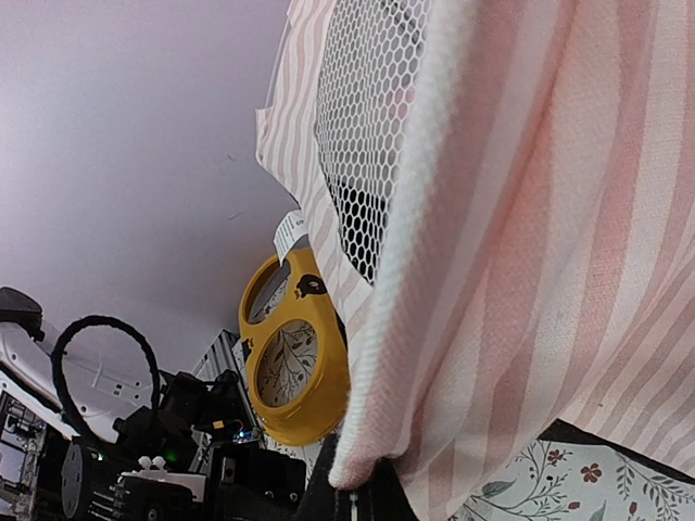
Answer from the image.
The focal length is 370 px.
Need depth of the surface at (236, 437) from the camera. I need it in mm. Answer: About 499 mm
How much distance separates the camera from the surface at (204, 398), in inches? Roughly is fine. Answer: About 20 in
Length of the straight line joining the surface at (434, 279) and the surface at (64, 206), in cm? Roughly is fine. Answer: About 70 cm
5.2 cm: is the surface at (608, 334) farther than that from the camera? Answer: Yes
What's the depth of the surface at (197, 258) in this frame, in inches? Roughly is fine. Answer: About 26 in
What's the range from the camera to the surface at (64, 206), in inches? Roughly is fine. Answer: About 20 in
